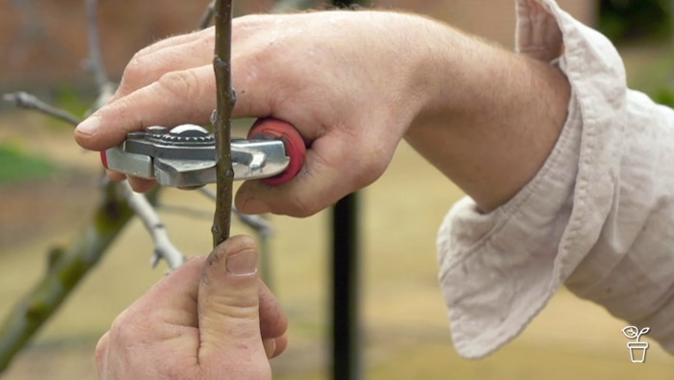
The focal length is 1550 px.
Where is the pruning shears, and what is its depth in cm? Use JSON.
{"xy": [199, 154], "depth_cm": 55.5}
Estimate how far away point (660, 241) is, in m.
0.797
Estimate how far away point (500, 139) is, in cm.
76.7
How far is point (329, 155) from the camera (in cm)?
60.7
